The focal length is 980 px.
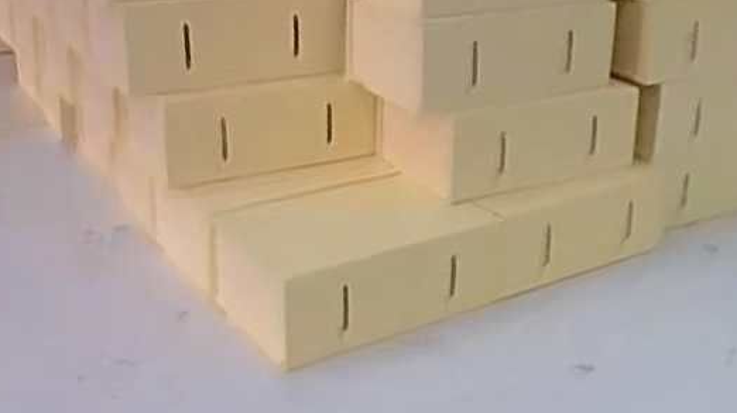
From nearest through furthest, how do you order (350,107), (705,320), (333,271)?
(333,271) → (705,320) → (350,107)

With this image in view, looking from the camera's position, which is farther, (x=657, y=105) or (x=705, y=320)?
(x=657, y=105)

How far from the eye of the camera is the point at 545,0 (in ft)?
2.14

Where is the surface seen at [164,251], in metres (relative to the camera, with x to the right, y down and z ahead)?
(-0.147, 0.032, 0.715)

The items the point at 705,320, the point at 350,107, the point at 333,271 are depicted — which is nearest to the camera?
the point at 333,271

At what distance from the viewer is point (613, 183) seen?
695 millimetres

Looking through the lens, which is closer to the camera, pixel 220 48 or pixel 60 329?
pixel 60 329

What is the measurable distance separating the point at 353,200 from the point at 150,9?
18.5 cm

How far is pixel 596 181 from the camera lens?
0.69 m

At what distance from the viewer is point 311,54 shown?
2.325 ft

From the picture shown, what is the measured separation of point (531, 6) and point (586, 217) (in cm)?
15.2

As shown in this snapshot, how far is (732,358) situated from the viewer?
59.8cm

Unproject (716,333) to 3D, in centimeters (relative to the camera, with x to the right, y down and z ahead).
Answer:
(22.4, 8.1, 62.2)

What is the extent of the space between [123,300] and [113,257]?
0.07 meters

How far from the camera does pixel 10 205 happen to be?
763mm

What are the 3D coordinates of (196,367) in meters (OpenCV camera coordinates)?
(-0.099, 0.093, 0.575)

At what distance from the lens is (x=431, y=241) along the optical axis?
1.986 feet

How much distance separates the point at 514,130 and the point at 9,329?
34.9cm

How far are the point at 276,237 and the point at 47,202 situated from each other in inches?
10.16

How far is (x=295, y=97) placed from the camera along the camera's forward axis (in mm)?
702

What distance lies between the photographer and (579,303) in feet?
2.12
